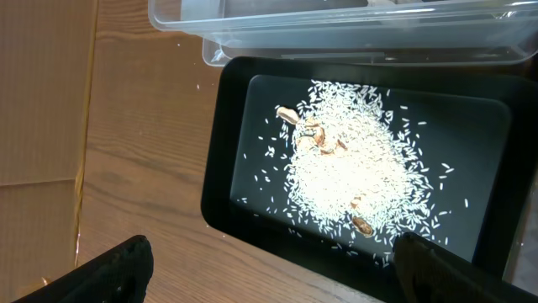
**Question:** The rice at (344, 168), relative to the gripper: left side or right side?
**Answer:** right

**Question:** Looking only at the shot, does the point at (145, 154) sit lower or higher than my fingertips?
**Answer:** higher

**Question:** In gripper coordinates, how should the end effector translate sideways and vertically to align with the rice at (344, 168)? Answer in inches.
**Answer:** right: 2.9 in / down: 2.4 in

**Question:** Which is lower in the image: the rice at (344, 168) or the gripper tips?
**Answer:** the gripper tips

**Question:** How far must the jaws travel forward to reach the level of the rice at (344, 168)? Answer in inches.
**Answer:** 6.5 in

